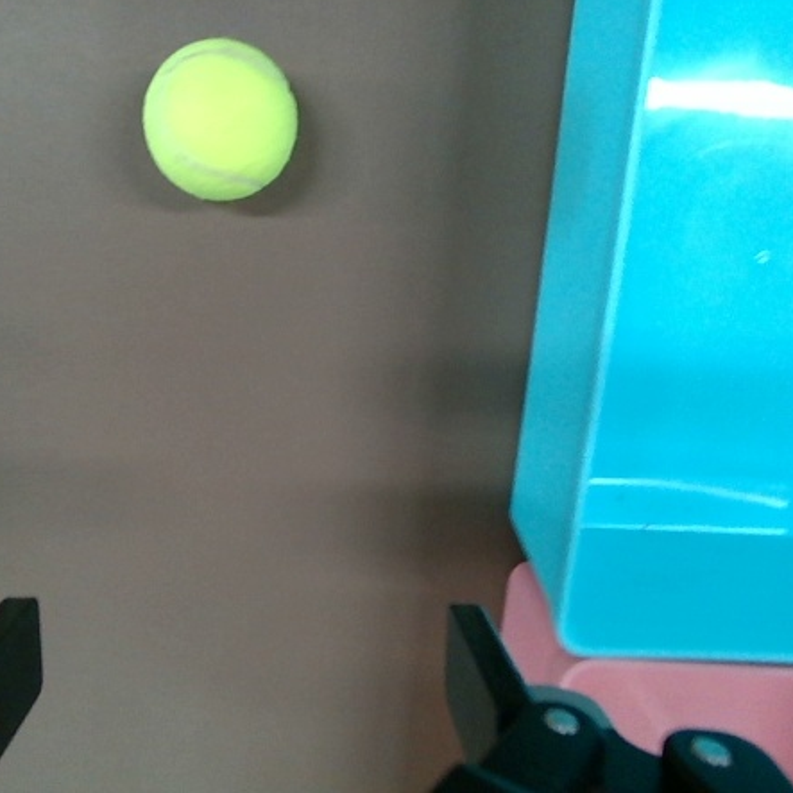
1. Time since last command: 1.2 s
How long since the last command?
It has been 1.2 s since the last command.
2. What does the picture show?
A yellow-green tennis ball lies on a grey-brown surface near a glossy blue bin and a pink container, with black gripper parts at the bottom edges.
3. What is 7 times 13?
7 times 13 is 91.
4. What is the forward (approach-axis) distance from the jaw tips to the ball seen at 222,120? No need to be exact. Don't use digits.
One hundred forty-three millimetres.
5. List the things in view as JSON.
["tennis ball", "blue bin", "pink container", "black gripper fingers", "grey-brown surface"]
6. what sideways move puts the gripper in line with the ball seen at 222,120? No need to be exact. Don't use digits.
Left by eighteen millimetres.
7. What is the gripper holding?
Nothing between its fingers
